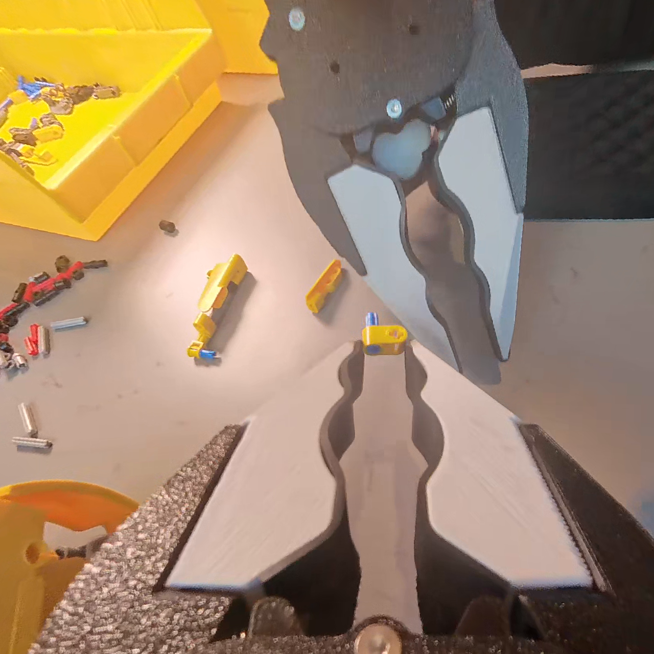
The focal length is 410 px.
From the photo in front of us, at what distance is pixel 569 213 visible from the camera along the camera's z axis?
24.1 cm

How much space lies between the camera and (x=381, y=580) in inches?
6.20

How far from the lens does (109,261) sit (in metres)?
0.339

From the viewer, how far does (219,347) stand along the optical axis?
0.856 ft

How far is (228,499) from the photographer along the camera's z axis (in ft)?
0.252

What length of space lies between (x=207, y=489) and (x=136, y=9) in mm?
460

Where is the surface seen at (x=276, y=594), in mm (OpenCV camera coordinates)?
(-7, 42, 60)

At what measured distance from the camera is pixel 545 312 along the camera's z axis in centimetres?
21.1

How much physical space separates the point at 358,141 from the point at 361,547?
16.8 cm

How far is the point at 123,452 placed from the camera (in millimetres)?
234

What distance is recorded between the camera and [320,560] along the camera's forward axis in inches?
2.53

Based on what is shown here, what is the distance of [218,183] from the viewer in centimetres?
36.2

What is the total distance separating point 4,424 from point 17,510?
18.8 centimetres

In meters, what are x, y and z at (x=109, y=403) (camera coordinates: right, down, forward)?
(-0.122, 0.048, 0.258)

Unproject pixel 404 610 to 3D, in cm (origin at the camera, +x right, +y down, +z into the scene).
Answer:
(3.2, 11.5, 14.8)

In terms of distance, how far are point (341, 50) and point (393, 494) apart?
176 mm
